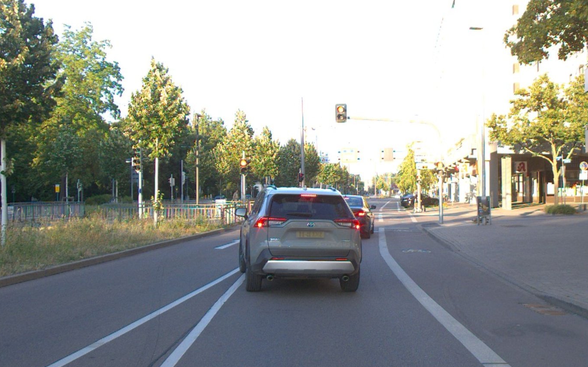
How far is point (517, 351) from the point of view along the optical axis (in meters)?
7.09

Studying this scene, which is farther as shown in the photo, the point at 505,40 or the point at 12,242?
the point at 505,40

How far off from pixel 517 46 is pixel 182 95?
12.4 meters

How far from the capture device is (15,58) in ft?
51.4

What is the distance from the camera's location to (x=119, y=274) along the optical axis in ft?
44.6

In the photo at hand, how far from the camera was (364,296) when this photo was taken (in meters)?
11.2

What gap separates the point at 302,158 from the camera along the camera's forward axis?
71.9 meters

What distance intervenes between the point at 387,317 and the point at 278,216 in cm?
242

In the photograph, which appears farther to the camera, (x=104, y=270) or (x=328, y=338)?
(x=104, y=270)

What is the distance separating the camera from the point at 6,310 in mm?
9457

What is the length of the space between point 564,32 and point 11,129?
13.7m

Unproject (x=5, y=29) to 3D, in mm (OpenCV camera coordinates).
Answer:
(-6380, -3266, 16075)

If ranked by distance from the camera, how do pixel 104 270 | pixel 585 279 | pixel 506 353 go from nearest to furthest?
pixel 506 353
pixel 585 279
pixel 104 270

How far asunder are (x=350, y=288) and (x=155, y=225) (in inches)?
603

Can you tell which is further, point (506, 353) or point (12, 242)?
point (12, 242)

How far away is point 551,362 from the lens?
258 inches

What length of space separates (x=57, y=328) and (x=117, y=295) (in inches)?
106

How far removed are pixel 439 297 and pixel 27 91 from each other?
10701 mm

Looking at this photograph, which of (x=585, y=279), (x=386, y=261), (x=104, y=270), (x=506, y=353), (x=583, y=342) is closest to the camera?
(x=506, y=353)

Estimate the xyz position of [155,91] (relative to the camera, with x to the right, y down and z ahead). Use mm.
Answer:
(-5206, -3287, 26792)

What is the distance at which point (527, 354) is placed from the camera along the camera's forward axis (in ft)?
22.6

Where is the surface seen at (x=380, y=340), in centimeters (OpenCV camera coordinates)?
(94, 165, 763)

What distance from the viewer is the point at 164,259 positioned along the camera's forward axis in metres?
16.6
